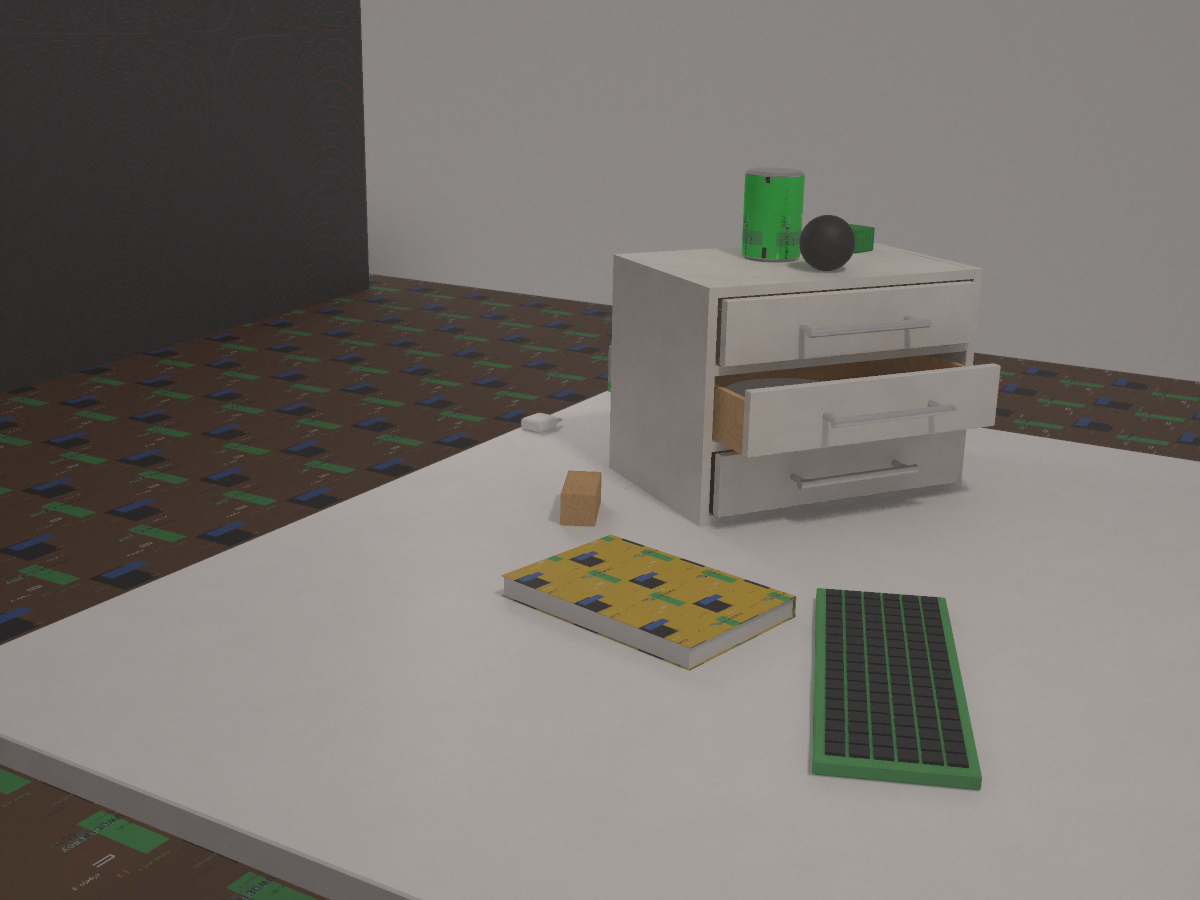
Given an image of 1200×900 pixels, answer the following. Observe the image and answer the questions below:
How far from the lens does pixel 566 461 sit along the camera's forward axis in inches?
73.95

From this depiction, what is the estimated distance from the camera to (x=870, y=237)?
1.830 metres

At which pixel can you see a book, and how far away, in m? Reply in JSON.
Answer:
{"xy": [650, 600], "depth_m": 1.373}

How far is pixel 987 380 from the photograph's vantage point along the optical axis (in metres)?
1.679

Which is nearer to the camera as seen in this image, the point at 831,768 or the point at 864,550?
the point at 831,768

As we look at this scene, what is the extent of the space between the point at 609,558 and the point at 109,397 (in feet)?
13.381

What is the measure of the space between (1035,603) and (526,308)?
18.129ft

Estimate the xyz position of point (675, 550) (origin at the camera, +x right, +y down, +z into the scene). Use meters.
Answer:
(0.085, 0.113, 1.568)

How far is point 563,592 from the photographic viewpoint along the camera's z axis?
1.388 meters

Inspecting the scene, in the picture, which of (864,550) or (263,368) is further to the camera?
(263,368)

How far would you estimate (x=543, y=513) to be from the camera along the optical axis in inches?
66.08

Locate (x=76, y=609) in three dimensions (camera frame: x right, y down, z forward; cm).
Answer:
(-123.7, 37.7, 329.8)

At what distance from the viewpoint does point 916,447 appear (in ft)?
5.697

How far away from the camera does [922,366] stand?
5.911ft

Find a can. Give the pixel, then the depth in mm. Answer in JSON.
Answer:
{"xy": [772, 214], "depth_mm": 1717}

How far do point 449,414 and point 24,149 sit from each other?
6.032 feet

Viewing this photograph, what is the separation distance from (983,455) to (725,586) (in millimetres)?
679

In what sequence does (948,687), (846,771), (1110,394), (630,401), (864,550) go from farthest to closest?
1. (1110,394)
2. (630,401)
3. (864,550)
4. (948,687)
5. (846,771)

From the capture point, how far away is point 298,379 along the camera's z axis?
17.795ft
